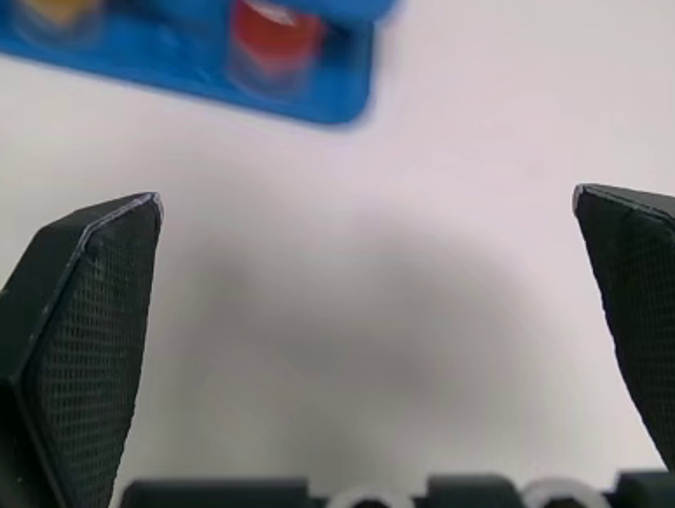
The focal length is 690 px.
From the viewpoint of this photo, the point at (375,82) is 24.1cm away.
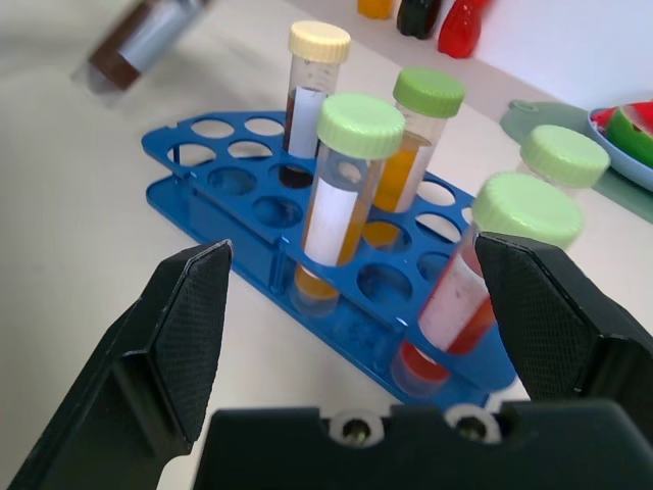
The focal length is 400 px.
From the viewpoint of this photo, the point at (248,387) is 18.9cm away.
